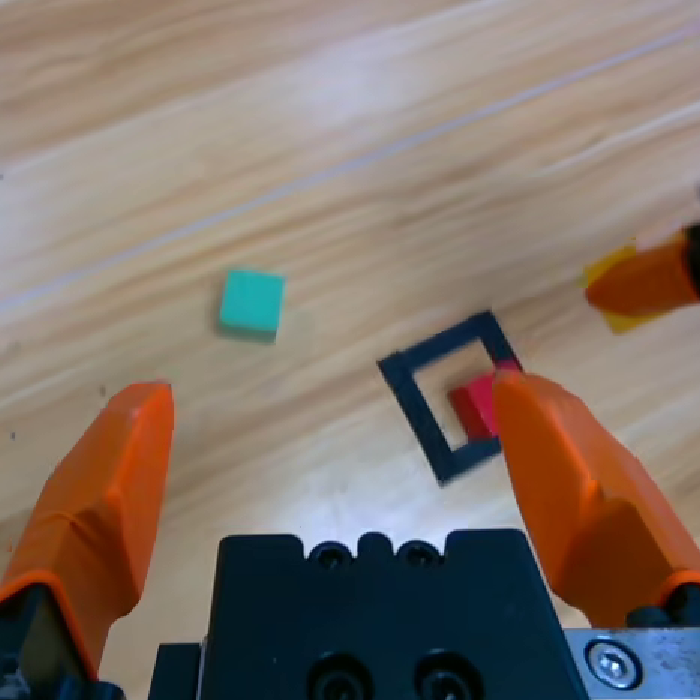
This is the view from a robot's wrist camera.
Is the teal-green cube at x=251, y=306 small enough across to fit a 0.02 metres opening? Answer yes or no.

no

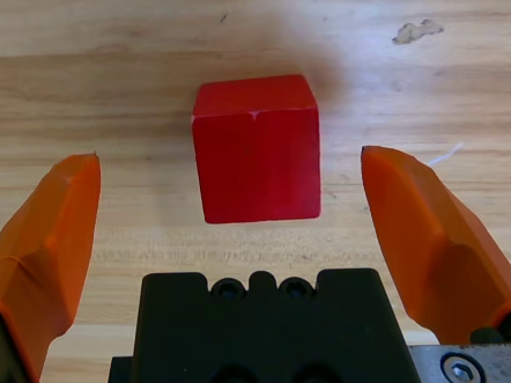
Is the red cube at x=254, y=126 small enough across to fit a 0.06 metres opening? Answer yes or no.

yes

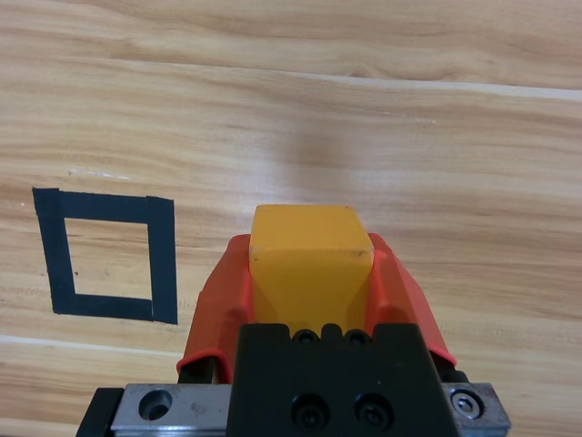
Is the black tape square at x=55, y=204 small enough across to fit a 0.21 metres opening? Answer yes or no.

yes

